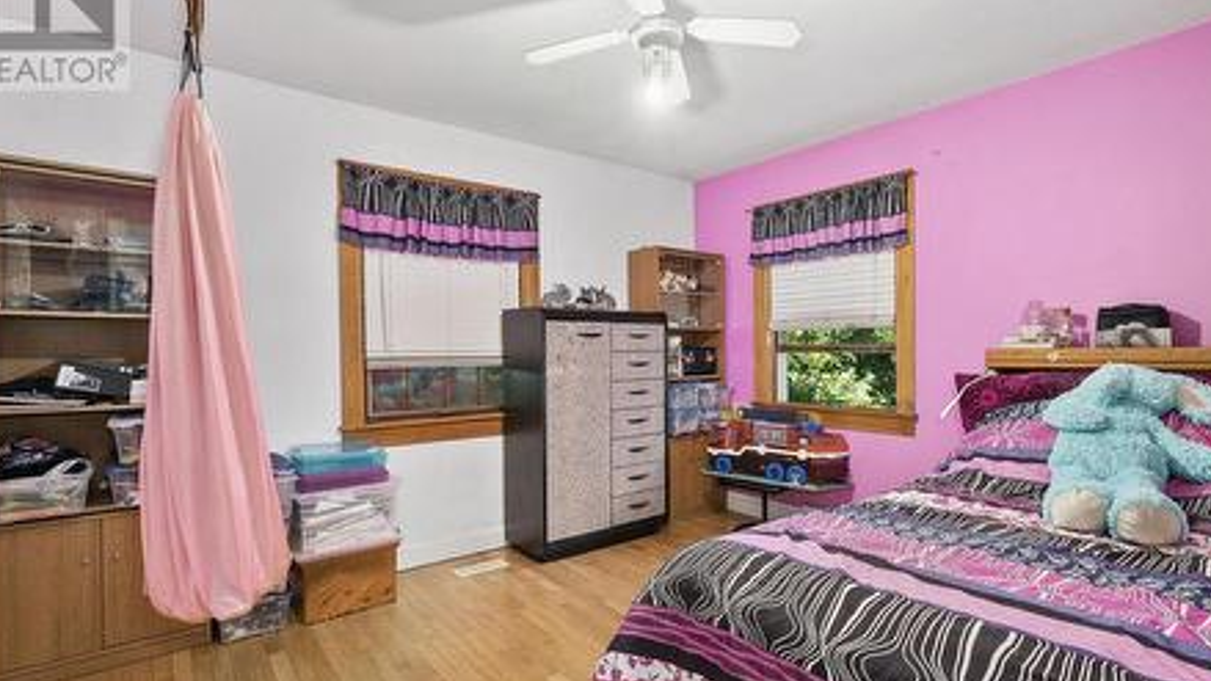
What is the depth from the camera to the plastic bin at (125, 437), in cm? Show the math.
Opposite edges: (125, 416), (126, 465)
True span parallel to the image plane ~ 19.8 cm
Apparent span = sqrt((126 - 125)**2 + (465 - 416)**2) = 49 px
Focal length ~ 600 px
Distance from the camera = focal length * true span / apparent span = 600 * 19.8 / 49 = 242.4 cm
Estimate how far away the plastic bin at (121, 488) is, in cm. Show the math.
Opposite edges: (121, 465), (121, 507)
True span parallel to the image plane ~ 16.3 cm
Apparent span = 507 - 465 = 42 px
Distance from the camera = focal length * true span / apparent span = 600 * 16.3 / 42 = 232.9 cm
